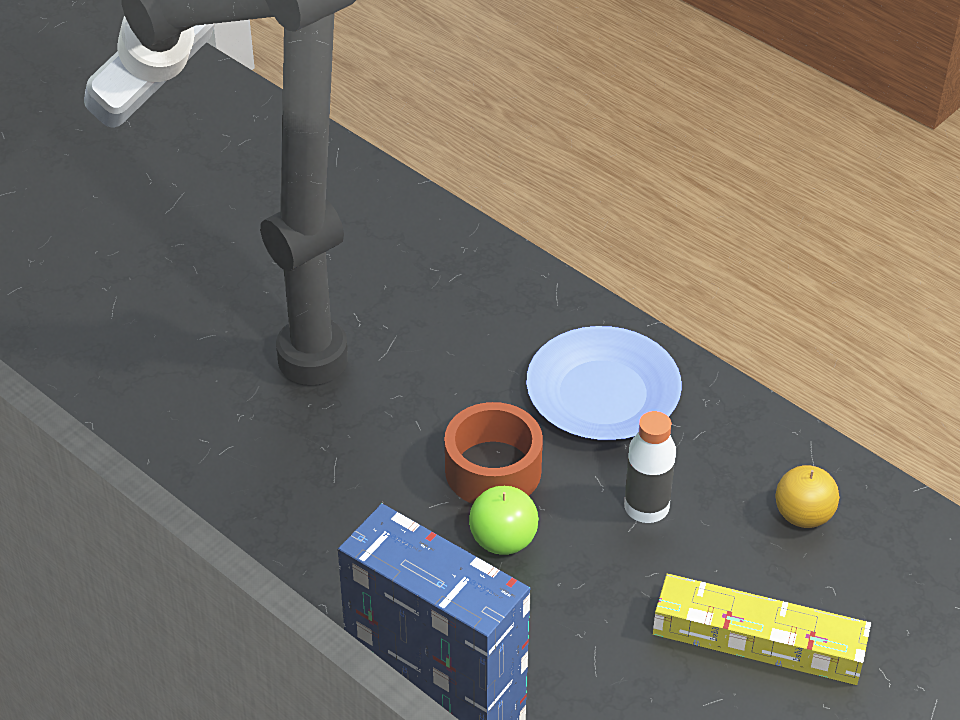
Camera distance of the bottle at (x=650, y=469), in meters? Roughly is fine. 1.8
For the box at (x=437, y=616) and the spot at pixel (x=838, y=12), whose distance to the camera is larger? spot at pixel (x=838, y=12)
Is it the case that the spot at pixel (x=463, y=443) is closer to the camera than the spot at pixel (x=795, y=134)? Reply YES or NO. YES
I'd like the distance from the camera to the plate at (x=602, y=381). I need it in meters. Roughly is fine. 2.0
